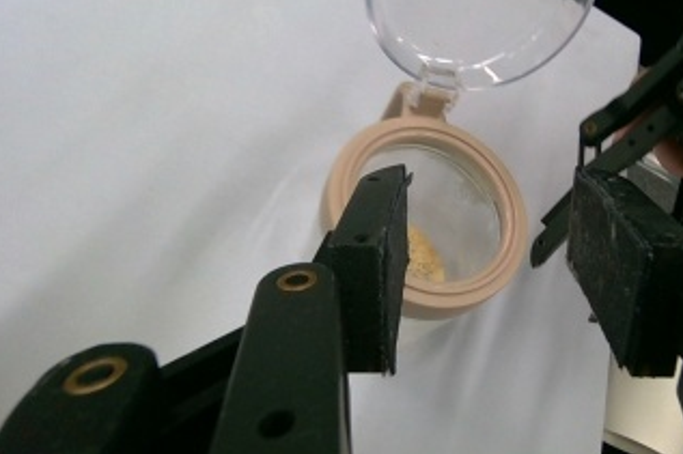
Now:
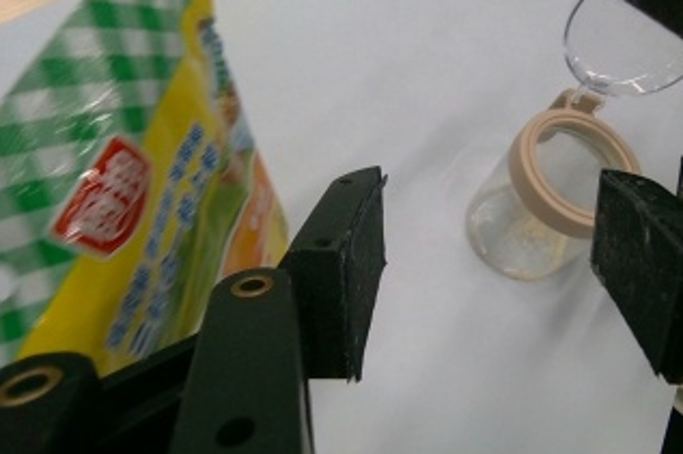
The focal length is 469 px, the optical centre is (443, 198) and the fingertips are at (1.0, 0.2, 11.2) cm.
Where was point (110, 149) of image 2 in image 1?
out of view
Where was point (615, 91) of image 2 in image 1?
[466, 80]
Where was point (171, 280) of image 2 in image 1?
out of view
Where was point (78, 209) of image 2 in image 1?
out of view
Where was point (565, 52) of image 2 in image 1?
[376, 34]
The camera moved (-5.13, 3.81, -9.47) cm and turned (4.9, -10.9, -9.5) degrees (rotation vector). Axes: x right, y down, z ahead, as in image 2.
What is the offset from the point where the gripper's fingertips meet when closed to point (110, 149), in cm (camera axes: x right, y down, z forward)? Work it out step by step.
Match in image 1: out of view, so can't triangulate
Depth by eye ≈ 10.1 cm
Right of the camera = (x - centre x) × depth / focal length = (110 - 443) × 10.1 / 469 = -7.2 cm
Down from the camera = (y - centre y) × depth / focal length = (149 - 198) × 10.1 / 469 = -1.1 cm
From the fingertips = (right, down, depth) - fingertips = (-7.2, -1.1, 10.1) - (1.0, 0.2, 11.2) = (-8.2, -1.3, -1.1) cm
Between the fingers? no
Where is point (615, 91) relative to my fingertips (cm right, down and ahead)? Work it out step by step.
Match in image 1: (466, 80)
Lens distortion: small
With the camera's turn undone = (466, 80) rotated by (-4.9, 10.9, 9.5) degrees = (572, 132)
Shift in x = 572 - 615 = -43 px
Pixels from centre = 572 - 443 = 129 px
Depth = (focal length × move right - pixels from centre × move ahead) / shift = (469 × (-5.13) - 129 × (-9.47)) / (-43) = (-2405.97 - (-1221.63)) / (-43) = -1184.34 / (-43) = 27.5 cm
Right of the camera = (x - centre x) × depth / focal length = (615 - 443) × 27.5 / 469 = 10.1 cm
Down from the camera = (y - centre y) × depth / focal length = (91 - 198) × 27.5 / 469 = -6.3 cm
From the fingertips = (right, down, depth) - fingertips = (10.1, -6.3, 27.5) - (1.0, 0.2, 11.2) = (9.1, -6.5, 16.3) cm
Between the fingers? no
